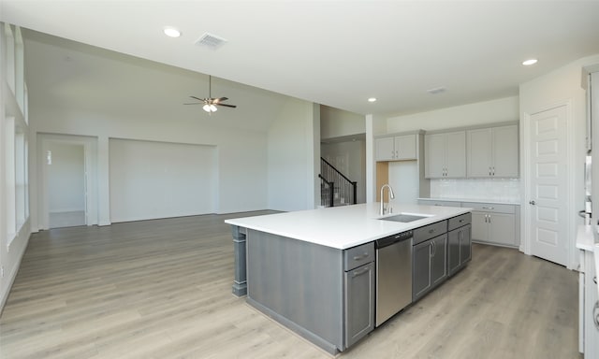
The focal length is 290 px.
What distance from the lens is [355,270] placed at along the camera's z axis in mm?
2117

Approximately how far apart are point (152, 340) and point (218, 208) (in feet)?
24.8

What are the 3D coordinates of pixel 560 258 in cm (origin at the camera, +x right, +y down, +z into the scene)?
(361, 109, 405)

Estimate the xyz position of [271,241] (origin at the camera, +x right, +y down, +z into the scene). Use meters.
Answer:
(-0.25, 0.55, 2.60)

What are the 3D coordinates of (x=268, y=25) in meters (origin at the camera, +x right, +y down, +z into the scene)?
(-0.30, -1.49, 2.83)

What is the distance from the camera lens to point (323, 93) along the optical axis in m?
5.18

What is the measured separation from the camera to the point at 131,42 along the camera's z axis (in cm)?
314

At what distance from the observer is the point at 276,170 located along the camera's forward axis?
34.6 ft

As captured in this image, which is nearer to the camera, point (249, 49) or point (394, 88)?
point (249, 49)

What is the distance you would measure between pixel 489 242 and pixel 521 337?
11.2 ft

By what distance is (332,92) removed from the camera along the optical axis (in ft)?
16.7

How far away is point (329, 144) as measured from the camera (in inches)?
441

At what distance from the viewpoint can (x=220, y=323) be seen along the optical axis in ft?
8.36

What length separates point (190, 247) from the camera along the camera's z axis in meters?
5.28

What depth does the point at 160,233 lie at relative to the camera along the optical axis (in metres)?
6.60

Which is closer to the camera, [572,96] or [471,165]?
[572,96]

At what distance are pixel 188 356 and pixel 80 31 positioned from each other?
3.15 meters

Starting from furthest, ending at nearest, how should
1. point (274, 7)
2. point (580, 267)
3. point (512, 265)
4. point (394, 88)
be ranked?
point (394, 88), point (512, 265), point (274, 7), point (580, 267)

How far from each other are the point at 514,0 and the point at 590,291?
2284 mm

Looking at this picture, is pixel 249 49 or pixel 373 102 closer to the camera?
pixel 249 49

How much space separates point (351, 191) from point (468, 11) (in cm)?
782

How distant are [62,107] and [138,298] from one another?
636 cm

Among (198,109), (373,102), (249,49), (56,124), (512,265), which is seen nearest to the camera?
(249,49)
